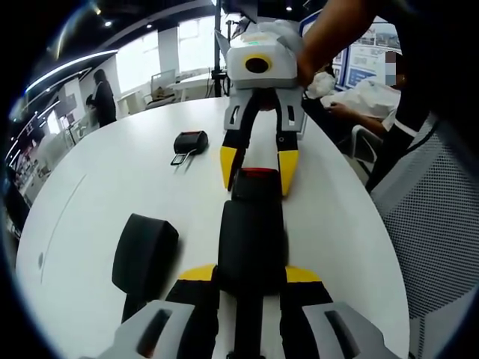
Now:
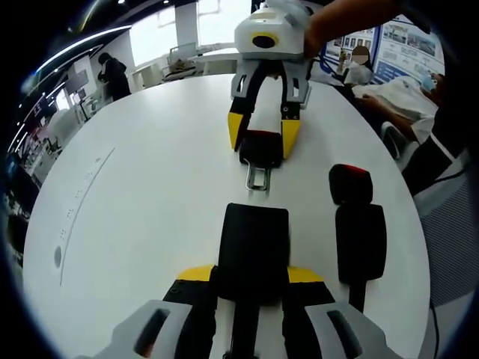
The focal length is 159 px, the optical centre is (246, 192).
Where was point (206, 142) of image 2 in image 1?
[144, 166]
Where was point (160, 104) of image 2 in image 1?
[125, 134]
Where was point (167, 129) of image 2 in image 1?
[123, 157]
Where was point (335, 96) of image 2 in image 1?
hidden
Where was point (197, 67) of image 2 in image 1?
[175, 94]
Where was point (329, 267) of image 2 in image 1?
hidden
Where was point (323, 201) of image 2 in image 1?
hidden
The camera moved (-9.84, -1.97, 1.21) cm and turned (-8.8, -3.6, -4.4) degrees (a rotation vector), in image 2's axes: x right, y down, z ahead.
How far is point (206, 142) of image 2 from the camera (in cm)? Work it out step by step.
In image 1: (144, 166)
Lens distortion: too large to triangulate
Depth ~ 22.0 cm
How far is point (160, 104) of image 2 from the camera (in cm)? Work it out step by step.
In image 1: (125, 134)
Lens distortion: too large to triangulate
Depth ~ 33.5 cm
